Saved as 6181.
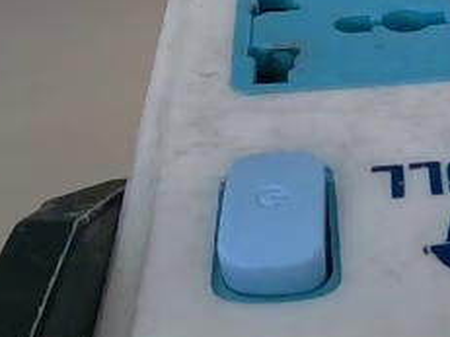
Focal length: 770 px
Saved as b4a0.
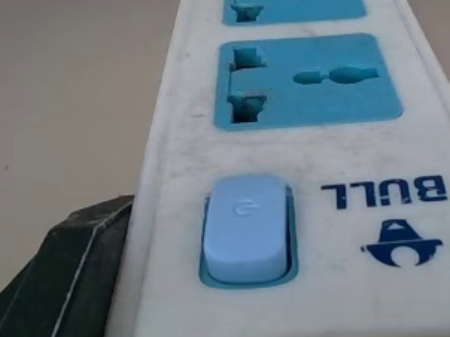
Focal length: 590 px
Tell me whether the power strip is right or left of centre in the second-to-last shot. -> right
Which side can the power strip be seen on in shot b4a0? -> right
